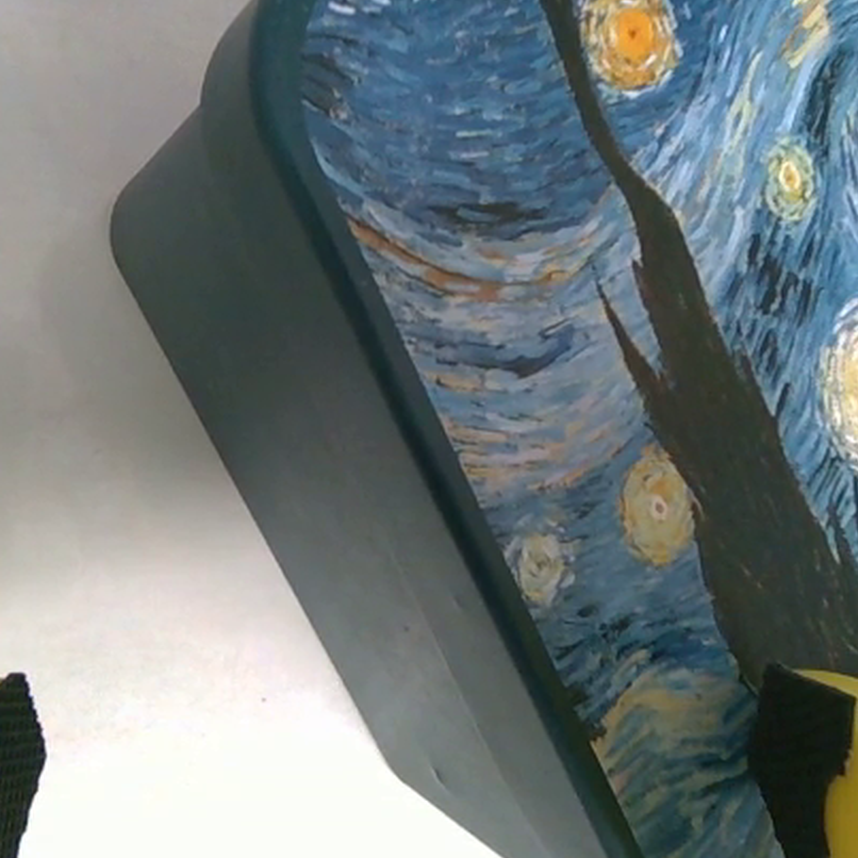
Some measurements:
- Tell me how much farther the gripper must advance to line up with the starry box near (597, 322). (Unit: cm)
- approximately 0.6 cm
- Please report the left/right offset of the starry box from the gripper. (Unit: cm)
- right by 1.9 cm
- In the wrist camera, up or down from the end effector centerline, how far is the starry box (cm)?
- up by 4.4 cm
